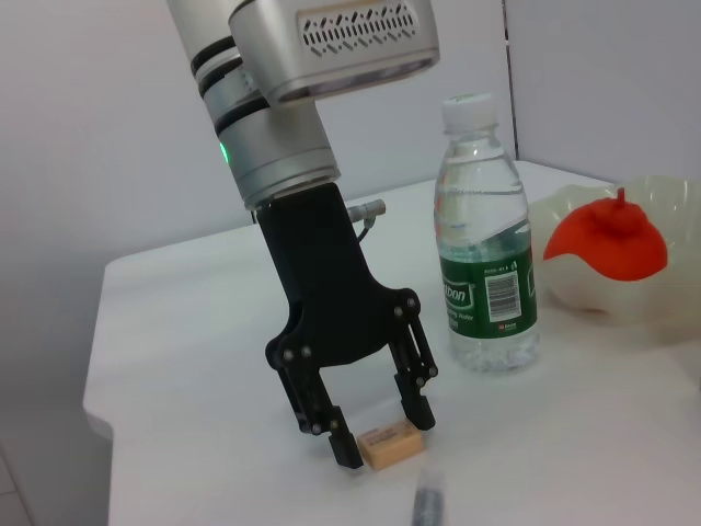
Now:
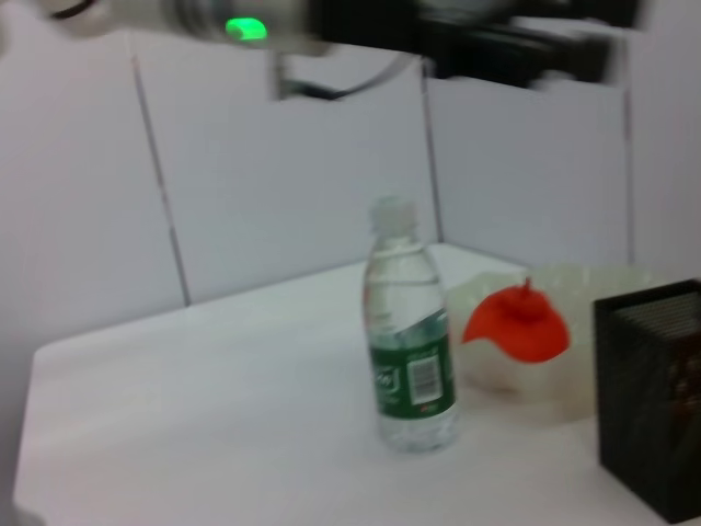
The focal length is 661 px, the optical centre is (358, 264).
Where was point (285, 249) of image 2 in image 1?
[352, 165]
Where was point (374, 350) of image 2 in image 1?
[446, 263]
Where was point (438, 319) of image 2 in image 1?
[519, 232]
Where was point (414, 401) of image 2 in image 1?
[490, 319]
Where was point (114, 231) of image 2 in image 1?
[179, 146]
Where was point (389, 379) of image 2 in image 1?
[463, 295]
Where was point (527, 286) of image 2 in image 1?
[620, 198]
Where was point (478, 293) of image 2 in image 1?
[562, 208]
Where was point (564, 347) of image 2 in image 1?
[662, 266]
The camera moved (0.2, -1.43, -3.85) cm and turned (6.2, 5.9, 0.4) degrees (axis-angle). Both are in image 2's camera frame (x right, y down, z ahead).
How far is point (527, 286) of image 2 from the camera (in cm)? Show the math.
In image 1: (620, 198)
Lens distortion: small
With the camera's turn undone = (620, 198) rotated by (-6.2, -5.9, -0.4) degrees = (543, 269)
Parallax in y = 269 − 286 = -17 px
Pixels from centre = 269 − 264 = 5 px
Depth = (focal length × move down − pixels from centre × move ahead) ÷ parallax = (661 × (-1.43) − 5 × (-3.85)) ÷ (-17) = (-945.23 − (-19.25)) ÷ (-17) = -925.98 ÷ (-17) = 54.5 cm
